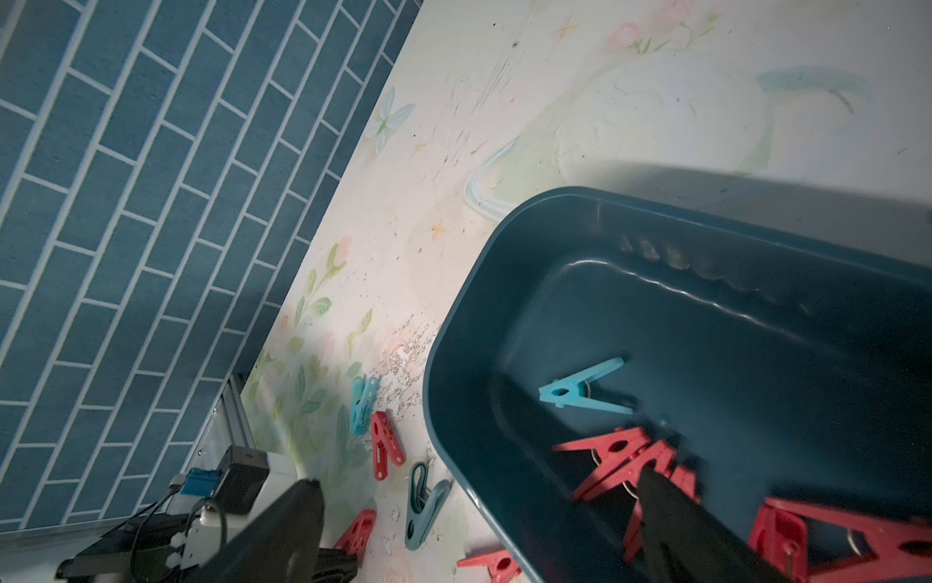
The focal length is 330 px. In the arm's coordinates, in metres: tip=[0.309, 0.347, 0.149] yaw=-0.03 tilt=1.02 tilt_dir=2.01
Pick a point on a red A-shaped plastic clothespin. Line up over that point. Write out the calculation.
Red A-shaped plastic clothespin: at (354, 539)
Going straight down, the gripper lands at: (601, 472)
Gap right in the image ≈ -0.223 m
Gap up in the image ≈ -0.060 m
Image right, in the arm's axes = (cos(yaw), sin(yaw)) = (cos(-0.03), sin(-0.03)) = (1.000, -0.030)
Image up, in the arm's axes = (-sin(yaw), cos(yaw)) = (0.030, 1.000)
Move = gap right × image right + gap up × image up = -0.223 × (1.000, -0.030) + (-0.060) × (0.030, 1.000) = (-0.225, -0.053) m
Goal = tip + move = (0.309, 0.347) + (-0.225, -0.053) = (0.084, 0.294) m
Distance to move = √((-0.225)² + (-0.053)²) = 0.231 m
Lined up to begin with (within 0.02 m)? 0.231 ≥ 0.02, so no
